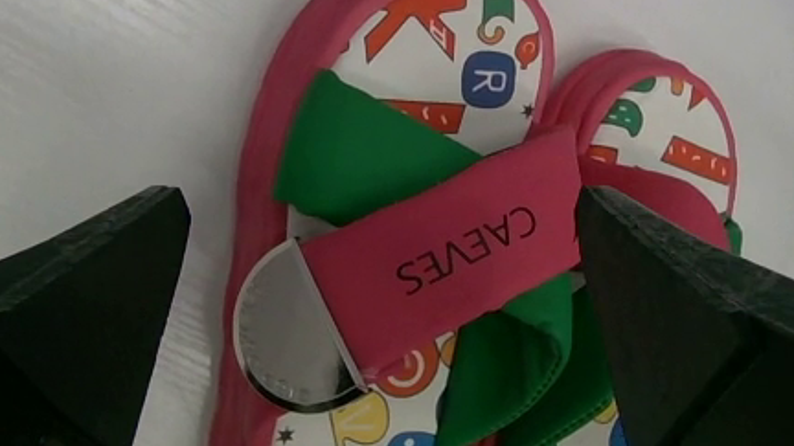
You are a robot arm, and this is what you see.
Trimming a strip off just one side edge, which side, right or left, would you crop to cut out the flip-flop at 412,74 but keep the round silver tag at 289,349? right
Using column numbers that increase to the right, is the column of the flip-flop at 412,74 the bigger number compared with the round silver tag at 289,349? yes
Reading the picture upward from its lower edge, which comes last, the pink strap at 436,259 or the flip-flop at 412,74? the flip-flop
